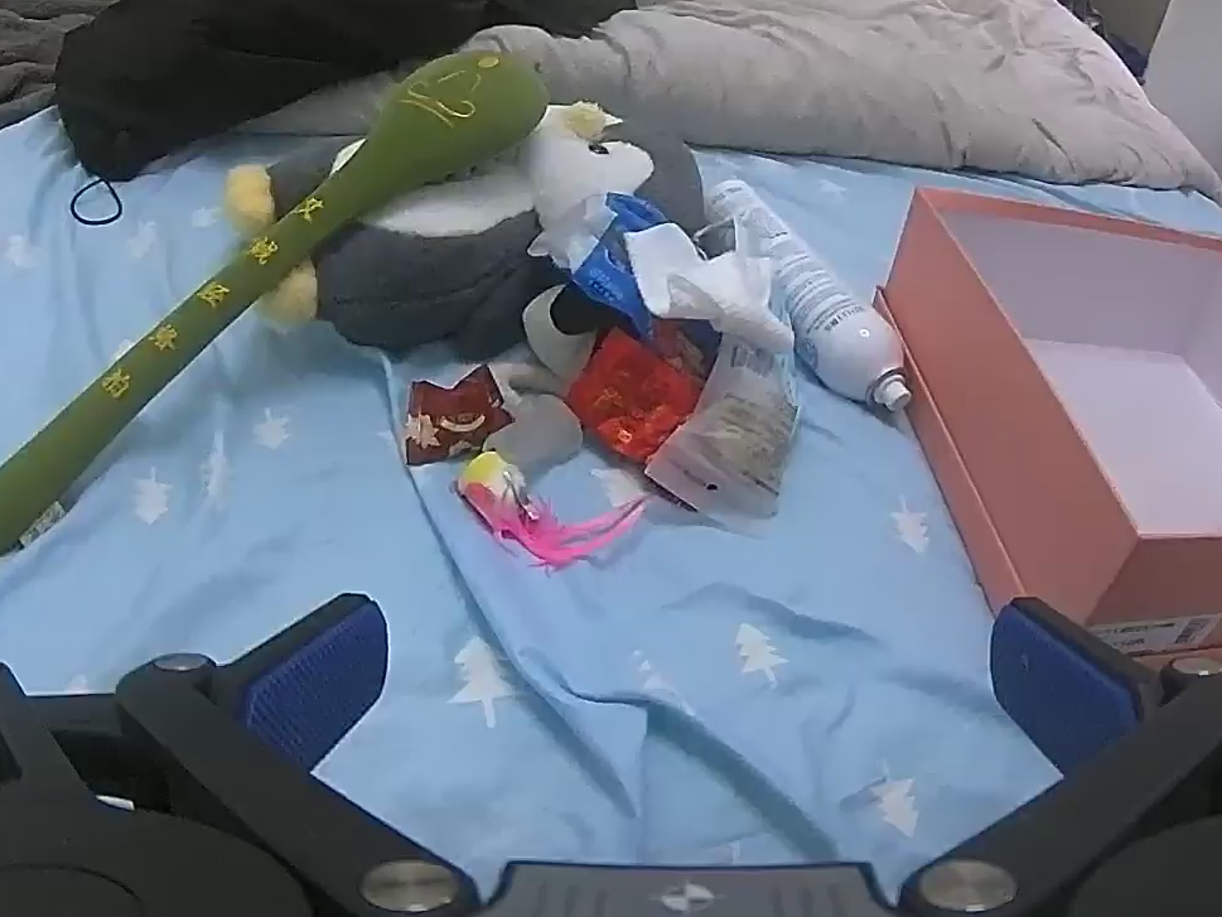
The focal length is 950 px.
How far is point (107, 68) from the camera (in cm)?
63.9
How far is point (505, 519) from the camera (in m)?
0.473
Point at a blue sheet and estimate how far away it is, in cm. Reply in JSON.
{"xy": [710, 695], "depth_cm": 41.6}
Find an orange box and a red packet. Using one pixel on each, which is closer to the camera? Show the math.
Orange box: pixel (1152, 450), depth ≈ 63.8 cm
Red packet: pixel (452, 421), depth ≈ 49.8 cm
Compare the depths: 49.8 < 63.8
Closer to the camera: red packet
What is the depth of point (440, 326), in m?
0.553
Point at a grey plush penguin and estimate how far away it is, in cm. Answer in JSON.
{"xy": [444, 268], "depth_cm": 53.8}
